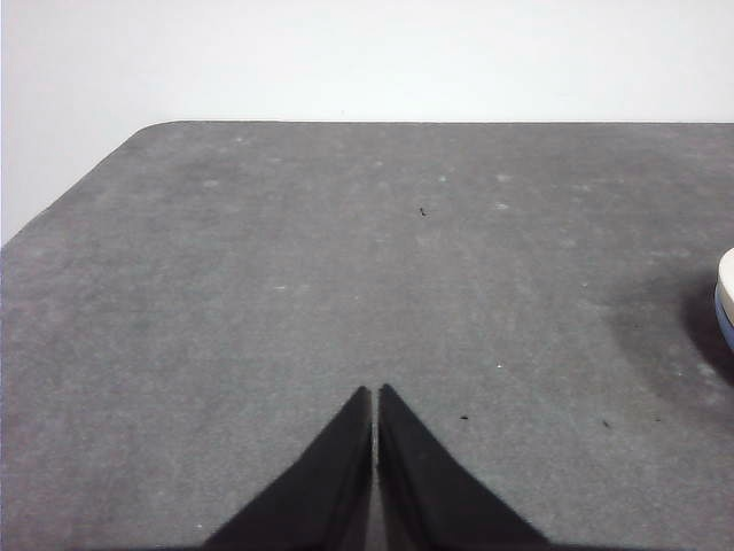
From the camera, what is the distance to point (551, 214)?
0.474m

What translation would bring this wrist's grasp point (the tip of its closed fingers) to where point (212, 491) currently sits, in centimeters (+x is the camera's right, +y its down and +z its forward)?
(-7.3, 6.6, 11.0)

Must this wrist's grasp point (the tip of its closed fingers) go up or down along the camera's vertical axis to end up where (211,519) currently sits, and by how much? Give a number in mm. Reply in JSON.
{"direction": "down", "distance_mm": 73}

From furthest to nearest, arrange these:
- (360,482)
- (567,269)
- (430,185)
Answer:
1. (430,185)
2. (567,269)
3. (360,482)

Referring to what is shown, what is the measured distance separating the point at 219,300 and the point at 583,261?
0.274 meters

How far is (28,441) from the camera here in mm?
254

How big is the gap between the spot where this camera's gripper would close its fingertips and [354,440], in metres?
0.029

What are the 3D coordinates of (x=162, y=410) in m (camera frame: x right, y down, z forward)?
(-0.111, 0.070, 0.272)

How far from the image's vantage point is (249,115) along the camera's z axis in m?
0.688

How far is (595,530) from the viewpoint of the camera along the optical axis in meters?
0.219

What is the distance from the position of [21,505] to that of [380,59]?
0.592 metres

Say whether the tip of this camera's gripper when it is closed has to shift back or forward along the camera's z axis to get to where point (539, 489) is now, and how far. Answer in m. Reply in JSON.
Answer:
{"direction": "forward", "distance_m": 0.112}

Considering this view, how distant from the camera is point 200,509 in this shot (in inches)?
8.88

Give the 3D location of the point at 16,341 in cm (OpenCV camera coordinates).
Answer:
(-21.7, 3.9, 31.6)

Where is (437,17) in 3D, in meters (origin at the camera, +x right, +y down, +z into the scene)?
(0.075, -0.313, 0.634)

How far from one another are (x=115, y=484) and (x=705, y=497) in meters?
0.265

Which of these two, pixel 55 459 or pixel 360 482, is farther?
pixel 55 459

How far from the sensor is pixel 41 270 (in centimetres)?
38.3

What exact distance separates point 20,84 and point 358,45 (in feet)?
1.406

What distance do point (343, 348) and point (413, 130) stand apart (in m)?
0.438

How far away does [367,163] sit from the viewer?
1.890 feet

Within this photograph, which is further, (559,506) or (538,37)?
(538,37)

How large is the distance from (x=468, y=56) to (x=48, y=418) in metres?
0.596

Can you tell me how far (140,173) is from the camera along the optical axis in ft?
1.779

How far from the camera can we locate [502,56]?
660mm

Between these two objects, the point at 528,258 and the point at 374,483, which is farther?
the point at 528,258

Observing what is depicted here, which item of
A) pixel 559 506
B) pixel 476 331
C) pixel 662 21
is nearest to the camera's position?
pixel 559 506
